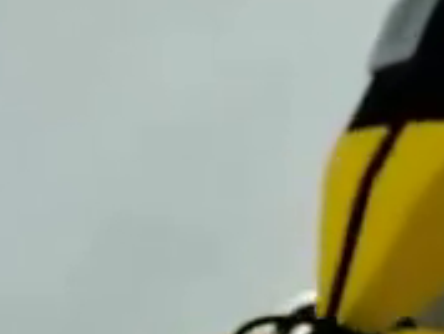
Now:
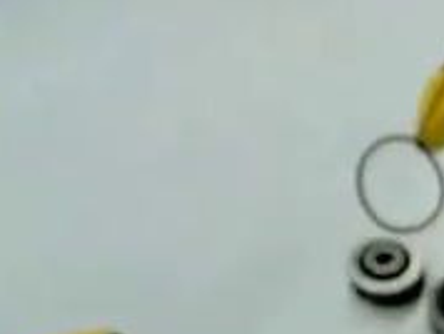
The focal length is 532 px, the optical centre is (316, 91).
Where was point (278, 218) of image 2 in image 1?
[107, 268]
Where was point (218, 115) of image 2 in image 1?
[18, 100]
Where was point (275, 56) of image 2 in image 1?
[104, 7]
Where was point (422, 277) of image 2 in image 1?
out of view
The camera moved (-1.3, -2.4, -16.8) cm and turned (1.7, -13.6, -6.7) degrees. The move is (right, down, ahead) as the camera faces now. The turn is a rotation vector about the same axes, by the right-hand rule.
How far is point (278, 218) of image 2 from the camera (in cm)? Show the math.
Same point in image 1: (107, 268)
Lens distortion: too large to triangulate
Estimated depth ≈ 35.0 cm
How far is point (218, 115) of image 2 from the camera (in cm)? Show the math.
Same point in image 1: (18, 100)
Lens distortion: too large to triangulate
Estimated depth ≈ 46.6 cm
